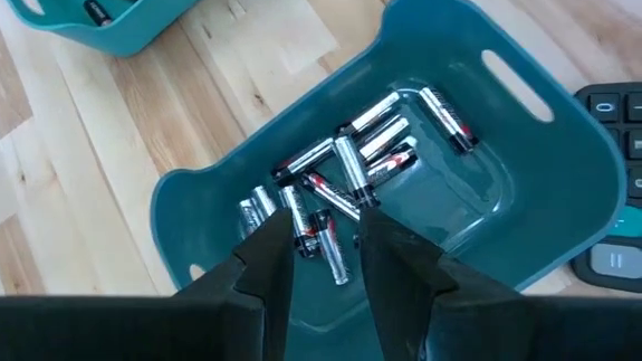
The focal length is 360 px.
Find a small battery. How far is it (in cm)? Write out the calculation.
Position in the image: (321, 219)
Opposite edges: (318, 210), (343, 283)
Span in pixels = √((343 − 318)² + (283 − 210)²) = 77 px
Real span ≈ 4.9 cm
Depth = focal length × real span / span in pixels = 360 × 4.9 / 77 = 22.9 cm
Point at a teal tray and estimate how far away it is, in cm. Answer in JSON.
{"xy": [516, 203], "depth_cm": 21.8}
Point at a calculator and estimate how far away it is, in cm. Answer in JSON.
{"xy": [609, 265], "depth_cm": 19.5}
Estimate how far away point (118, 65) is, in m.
0.320
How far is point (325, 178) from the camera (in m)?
0.252
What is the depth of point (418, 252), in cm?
7.7
